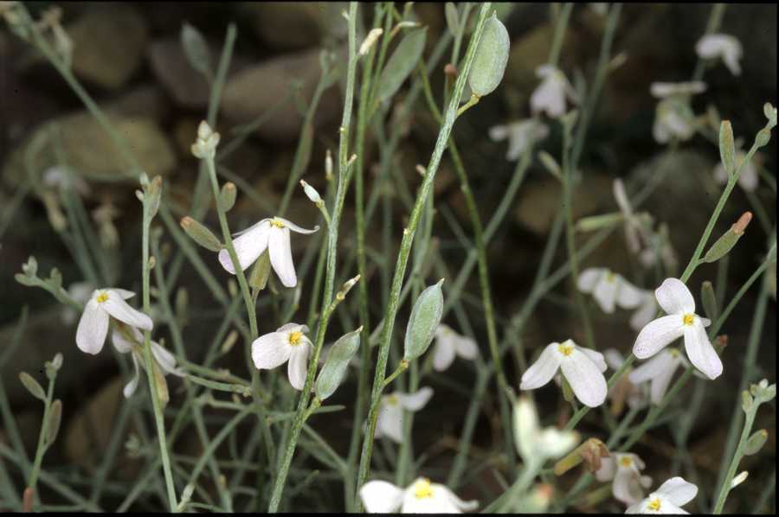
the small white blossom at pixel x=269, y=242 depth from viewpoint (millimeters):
242
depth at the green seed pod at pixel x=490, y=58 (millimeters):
233
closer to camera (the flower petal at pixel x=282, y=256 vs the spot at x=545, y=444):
spot at x=545, y=444
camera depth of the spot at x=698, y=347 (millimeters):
241
